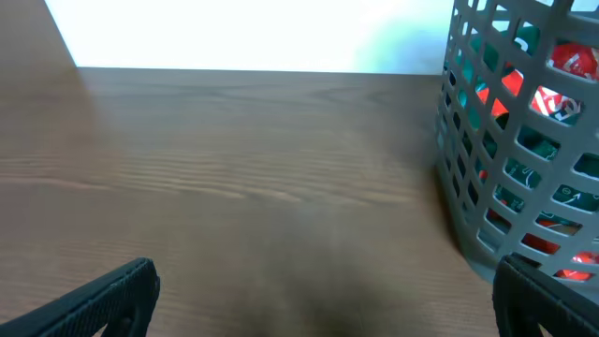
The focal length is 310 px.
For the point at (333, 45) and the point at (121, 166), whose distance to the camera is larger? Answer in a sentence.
Comparing how far the point at (333, 45) and the point at (121, 166) are from the camera, the farther is the point at (333, 45).
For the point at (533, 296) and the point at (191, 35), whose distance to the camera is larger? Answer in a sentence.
Comparing how far the point at (533, 296) and the point at (191, 35) are from the camera, the farther is the point at (191, 35).
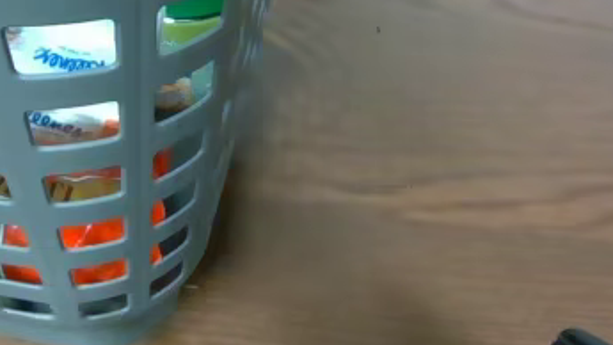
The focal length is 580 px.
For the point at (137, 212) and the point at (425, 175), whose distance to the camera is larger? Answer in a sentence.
Comparing how far the point at (137, 212) and the point at (425, 175) are from the camera, the farther is the point at (425, 175).
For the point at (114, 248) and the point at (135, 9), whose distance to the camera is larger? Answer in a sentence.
Comparing how far the point at (114, 248) and the point at (135, 9) are from the camera, the farther is the point at (114, 248).
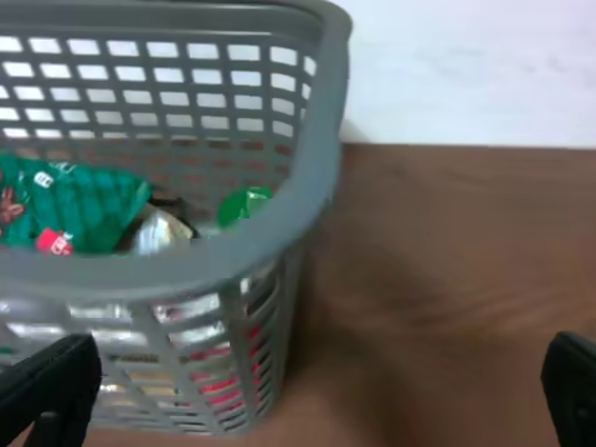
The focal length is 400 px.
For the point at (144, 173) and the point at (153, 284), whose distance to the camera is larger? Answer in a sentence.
Comparing how far the point at (144, 173) and the point at (153, 284) are from the camera, the farther is the point at (144, 173).
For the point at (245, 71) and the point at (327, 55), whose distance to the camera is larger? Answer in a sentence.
Comparing how far the point at (245, 71) and the point at (327, 55) are from the camera, the farther is the point at (245, 71).
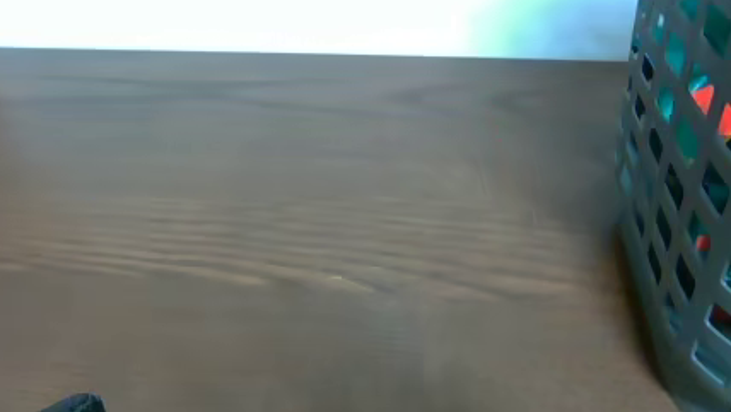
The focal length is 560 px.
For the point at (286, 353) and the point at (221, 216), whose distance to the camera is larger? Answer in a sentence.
Comparing how far the point at (286, 353) and the point at (221, 216) are from the camera, the farther is the point at (221, 216).
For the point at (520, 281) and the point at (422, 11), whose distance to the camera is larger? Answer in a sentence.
Comparing how far the point at (520, 281) and the point at (422, 11) are from the camera, the farther is the point at (422, 11).
